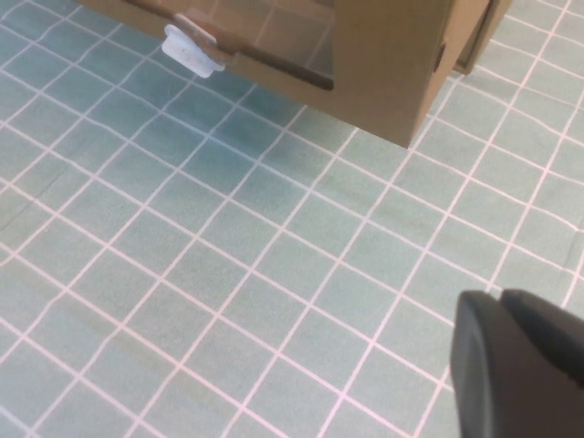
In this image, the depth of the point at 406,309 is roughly 0.37 meters.
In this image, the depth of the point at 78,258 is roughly 0.39 meters.
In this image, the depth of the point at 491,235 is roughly 0.40 meters.
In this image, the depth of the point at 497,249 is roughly 0.40 meters.
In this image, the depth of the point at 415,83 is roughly 0.25 meters.
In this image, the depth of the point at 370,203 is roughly 0.42 meters.
